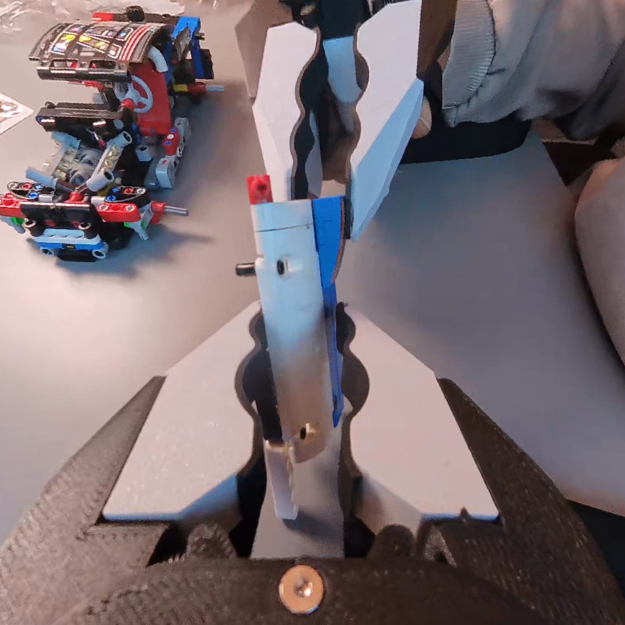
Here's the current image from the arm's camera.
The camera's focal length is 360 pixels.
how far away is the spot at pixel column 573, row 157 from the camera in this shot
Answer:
33.0 cm
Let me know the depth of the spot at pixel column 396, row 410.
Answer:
8.3 cm
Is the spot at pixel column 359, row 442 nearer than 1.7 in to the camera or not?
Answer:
no
